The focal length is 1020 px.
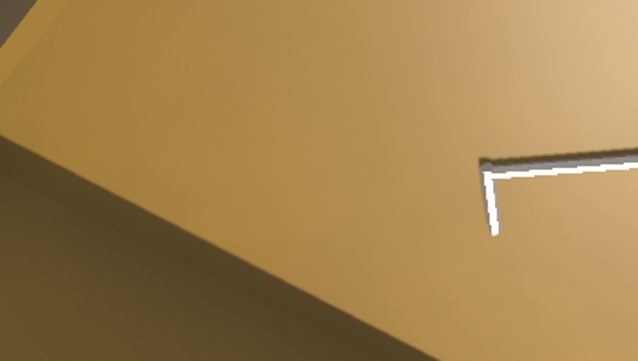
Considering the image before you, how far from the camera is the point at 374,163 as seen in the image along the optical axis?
10.86 inches

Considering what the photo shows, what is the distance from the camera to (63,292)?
28.6 centimetres

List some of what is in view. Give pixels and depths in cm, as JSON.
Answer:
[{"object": "hex key", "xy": [597, 165], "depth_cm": 26.4}, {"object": "bin", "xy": [512, 6], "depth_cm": 23.2}]

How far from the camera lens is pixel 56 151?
0.28 meters

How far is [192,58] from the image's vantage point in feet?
0.83
